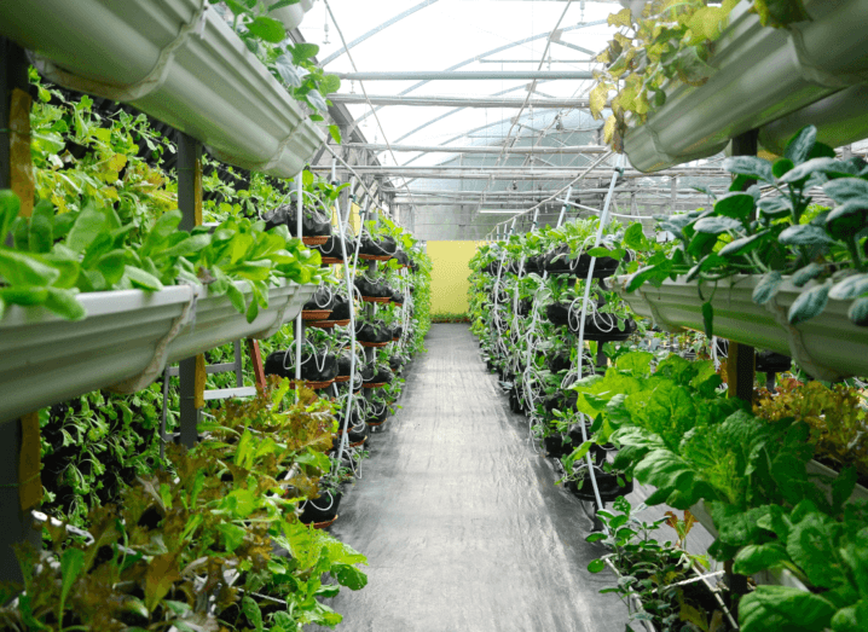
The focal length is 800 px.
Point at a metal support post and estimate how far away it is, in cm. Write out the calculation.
Position in the image: (742, 365)
Edges: (735, 615), (746, 133)
Size in the image = √((746 - 735)² + (615 - 133)²) = 482 px
Physical size ≈ 144.7 cm
Distance = focal length · physical size / size in the image = 800 · 144.7 / 482 = 240.2 cm
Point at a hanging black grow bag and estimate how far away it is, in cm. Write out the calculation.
Position in the image: (291, 221)
Edges: (262, 215), (330, 226)
Size in the image = √((330 - 262)² + (226 - 215)²) = 69 px
Physical size ≈ 32.9 cm
Distance = focal length · physical size / size in the image = 800 · 32.9 / 69 = 381.4 cm
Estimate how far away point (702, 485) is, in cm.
196.3
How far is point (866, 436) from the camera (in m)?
2.165
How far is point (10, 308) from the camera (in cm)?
145.0
